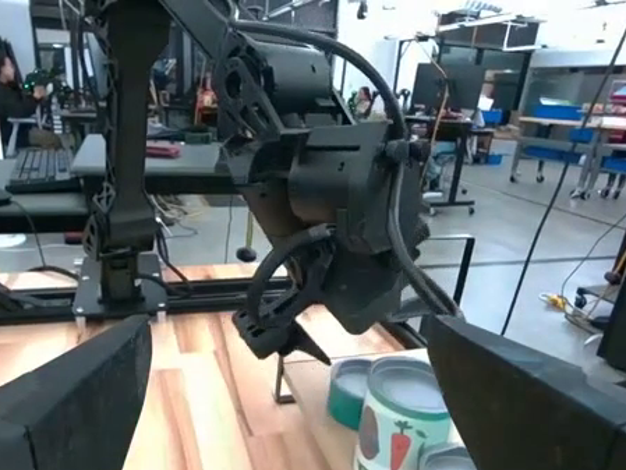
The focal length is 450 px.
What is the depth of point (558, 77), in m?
4.71
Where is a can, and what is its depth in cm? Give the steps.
Pixel: (405, 417)
Edges: (359, 422), (446, 439)
Size in pixels = sqrt((446 - 359)^2 + (439 - 422)^2) = 89 px
Physical size: about 5.7 cm
Depth = focal length * physical size / size in pixels = 450 * 5.7 / 89 = 28.8 cm
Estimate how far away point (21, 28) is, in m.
4.99
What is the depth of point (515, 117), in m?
4.94
